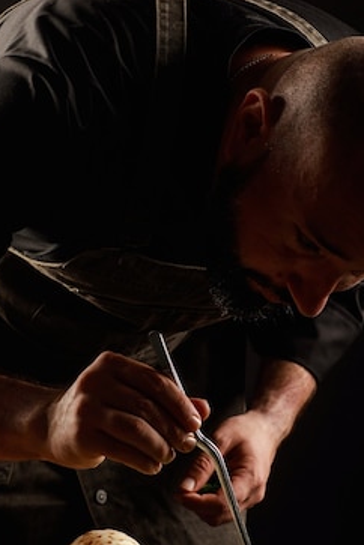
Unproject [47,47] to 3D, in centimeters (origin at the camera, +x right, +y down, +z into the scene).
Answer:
(-19, -32, 198)

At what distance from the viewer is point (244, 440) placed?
2.28 meters

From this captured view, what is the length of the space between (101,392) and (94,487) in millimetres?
714

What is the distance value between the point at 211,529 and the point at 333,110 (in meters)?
1.02

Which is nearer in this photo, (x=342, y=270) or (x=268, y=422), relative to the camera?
(x=342, y=270)

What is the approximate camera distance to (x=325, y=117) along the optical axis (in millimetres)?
1902

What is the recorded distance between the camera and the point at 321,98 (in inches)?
75.6

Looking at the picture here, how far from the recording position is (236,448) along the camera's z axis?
2270 mm

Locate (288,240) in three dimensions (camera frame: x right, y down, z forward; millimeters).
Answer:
(155, -46, 2004)

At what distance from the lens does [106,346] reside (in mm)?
2433

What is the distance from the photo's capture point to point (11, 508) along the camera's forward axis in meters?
2.53

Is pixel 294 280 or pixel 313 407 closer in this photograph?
pixel 294 280

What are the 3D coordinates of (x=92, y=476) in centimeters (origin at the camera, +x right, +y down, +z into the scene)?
(-16, 37, 248)

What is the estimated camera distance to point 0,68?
194 cm

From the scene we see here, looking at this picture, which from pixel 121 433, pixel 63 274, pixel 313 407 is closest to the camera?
pixel 121 433

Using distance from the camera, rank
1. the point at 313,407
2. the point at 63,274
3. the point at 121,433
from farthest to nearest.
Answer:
the point at 313,407 > the point at 63,274 > the point at 121,433

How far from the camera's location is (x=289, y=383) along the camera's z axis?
100 inches

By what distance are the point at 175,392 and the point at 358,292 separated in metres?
0.94

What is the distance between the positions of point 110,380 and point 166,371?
0.62 m

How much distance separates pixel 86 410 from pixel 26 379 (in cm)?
62

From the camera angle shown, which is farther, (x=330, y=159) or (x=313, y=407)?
(x=313, y=407)

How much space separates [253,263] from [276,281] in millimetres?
44

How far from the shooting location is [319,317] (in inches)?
102
